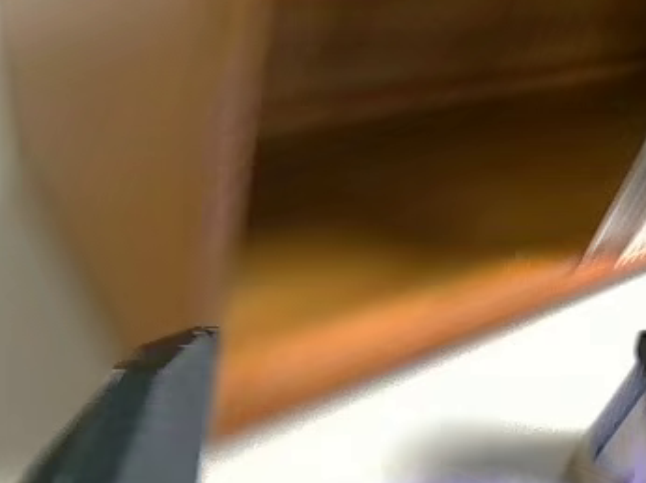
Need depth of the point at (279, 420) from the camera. ~24.4 centimetres
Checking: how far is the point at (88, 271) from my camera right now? ~26.2 centimetres
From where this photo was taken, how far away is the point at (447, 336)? ~27.6 centimetres
